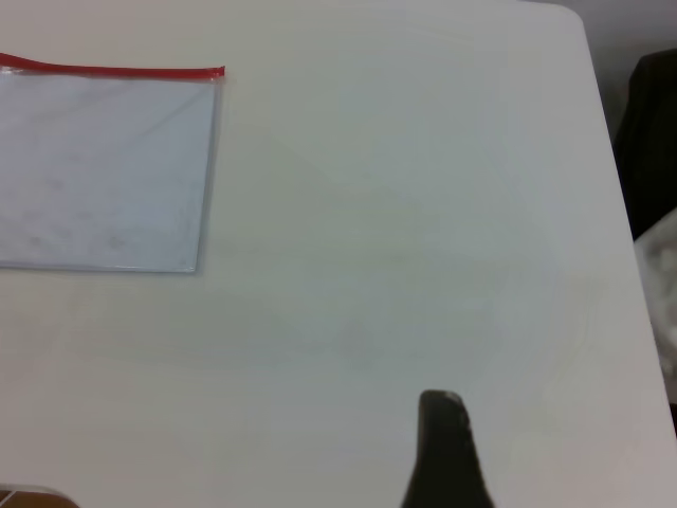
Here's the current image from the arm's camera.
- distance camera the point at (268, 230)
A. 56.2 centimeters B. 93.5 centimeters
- A
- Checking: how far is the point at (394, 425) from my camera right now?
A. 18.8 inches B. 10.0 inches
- A
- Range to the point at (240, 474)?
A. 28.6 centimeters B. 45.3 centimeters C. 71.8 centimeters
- B
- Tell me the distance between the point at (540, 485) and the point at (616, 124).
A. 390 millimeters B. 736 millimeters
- B
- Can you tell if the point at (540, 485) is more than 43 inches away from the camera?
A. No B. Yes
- A
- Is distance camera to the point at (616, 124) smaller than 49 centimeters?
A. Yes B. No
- B
